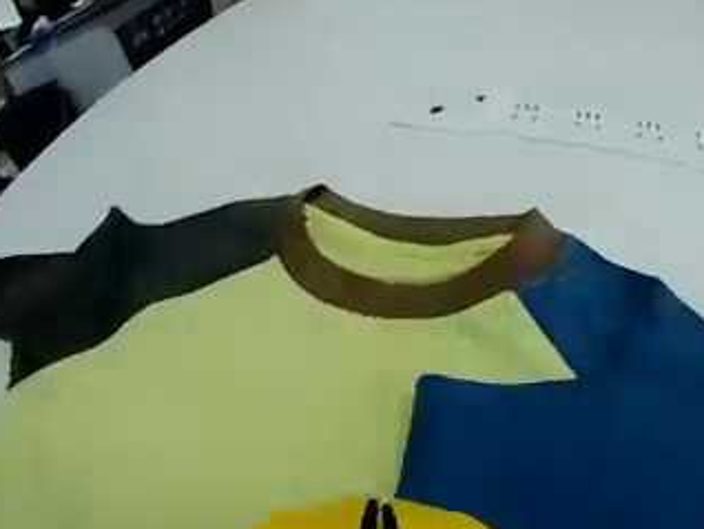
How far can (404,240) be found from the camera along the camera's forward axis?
0.631ft

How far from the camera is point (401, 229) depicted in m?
0.197

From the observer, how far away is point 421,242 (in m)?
0.189

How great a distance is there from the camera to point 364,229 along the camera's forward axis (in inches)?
8.00

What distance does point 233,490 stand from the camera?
131 millimetres

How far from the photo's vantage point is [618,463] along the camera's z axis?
109 mm

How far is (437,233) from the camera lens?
190 mm

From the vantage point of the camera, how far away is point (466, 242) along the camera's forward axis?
0.601 ft

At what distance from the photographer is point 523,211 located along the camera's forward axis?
187mm
